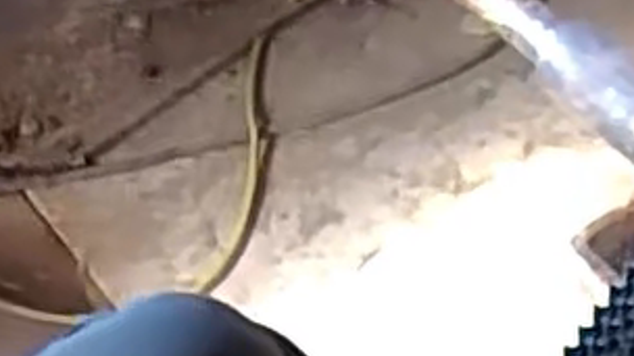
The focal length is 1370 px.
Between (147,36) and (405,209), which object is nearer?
(405,209)

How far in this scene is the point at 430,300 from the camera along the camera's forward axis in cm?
117.2

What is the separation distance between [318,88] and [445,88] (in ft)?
0.414

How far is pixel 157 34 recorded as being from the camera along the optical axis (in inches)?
55.74

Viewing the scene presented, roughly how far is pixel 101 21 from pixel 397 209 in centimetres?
39.5

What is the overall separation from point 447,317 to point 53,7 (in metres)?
0.535

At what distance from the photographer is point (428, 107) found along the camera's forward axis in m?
1.333

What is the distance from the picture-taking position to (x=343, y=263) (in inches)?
47.22

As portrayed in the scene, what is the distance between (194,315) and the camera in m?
0.614

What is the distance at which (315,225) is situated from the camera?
1.233 metres

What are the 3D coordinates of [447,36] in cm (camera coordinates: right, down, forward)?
(13.1, -14.2, 137.6)

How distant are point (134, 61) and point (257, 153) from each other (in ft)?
0.598

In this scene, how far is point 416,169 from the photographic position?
4.163 feet

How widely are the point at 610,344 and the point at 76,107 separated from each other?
102.5 cm

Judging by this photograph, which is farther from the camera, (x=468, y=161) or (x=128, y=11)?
(x=128, y=11)

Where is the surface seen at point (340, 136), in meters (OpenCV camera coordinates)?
(0.023, -0.040, 1.316)

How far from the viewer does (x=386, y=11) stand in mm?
1404

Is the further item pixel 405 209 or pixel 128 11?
pixel 128 11

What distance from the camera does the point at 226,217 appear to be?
125.2 centimetres

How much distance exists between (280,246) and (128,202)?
0.162 meters

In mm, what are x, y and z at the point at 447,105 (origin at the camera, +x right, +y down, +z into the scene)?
(127, -71, 1335)
